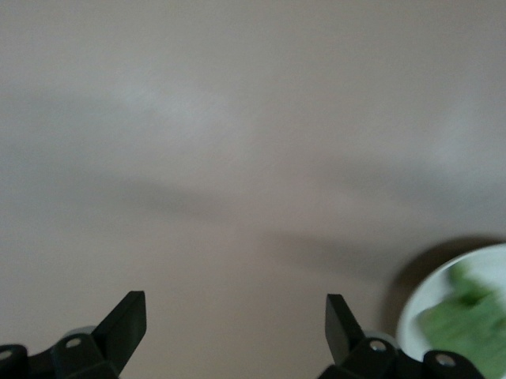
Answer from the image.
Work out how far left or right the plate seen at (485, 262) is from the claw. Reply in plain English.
Should be 243 millimetres to the right.

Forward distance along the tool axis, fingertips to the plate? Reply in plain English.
The plate is 142 millimetres ahead.

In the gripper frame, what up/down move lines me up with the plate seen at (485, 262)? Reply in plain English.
Go 21 millimetres down.

